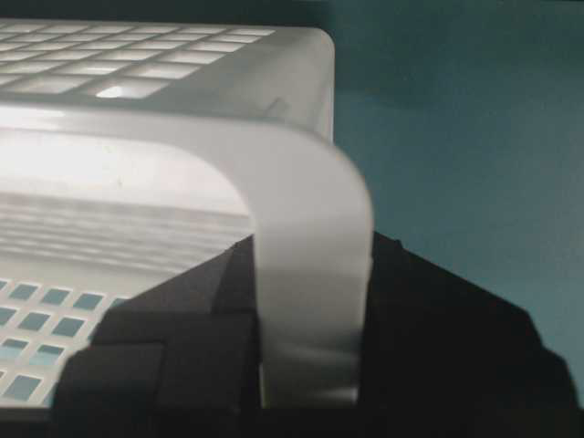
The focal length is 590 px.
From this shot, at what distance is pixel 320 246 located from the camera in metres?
0.095

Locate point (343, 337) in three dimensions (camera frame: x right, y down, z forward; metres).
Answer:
(0.009, 0.019, 0.101)

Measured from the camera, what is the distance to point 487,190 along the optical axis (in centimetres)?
20.1

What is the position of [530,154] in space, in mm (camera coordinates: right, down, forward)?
(78, -24, 191)

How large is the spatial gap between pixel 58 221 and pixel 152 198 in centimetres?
4.9

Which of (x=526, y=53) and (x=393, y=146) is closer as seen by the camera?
(x=526, y=53)

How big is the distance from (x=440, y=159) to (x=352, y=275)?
0.115 m

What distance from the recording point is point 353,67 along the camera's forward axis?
0.191 meters

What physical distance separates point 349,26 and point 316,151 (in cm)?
11.1

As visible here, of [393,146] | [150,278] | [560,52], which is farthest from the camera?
[150,278]

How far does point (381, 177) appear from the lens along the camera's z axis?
20.8cm

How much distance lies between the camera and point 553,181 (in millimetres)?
194

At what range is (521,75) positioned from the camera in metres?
0.180

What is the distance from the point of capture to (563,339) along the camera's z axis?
0.734 feet

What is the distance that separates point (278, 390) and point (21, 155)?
18.1cm

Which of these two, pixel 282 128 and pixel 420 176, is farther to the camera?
pixel 420 176

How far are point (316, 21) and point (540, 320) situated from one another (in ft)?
0.447

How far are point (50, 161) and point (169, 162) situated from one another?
52 millimetres

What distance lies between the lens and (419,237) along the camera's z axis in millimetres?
217

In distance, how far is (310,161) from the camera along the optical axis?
0.089 metres

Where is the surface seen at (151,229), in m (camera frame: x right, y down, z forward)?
(-0.056, 0.001, 0.245)

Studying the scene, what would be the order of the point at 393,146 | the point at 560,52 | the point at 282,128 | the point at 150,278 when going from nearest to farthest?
the point at 282,128 → the point at 560,52 → the point at 393,146 → the point at 150,278
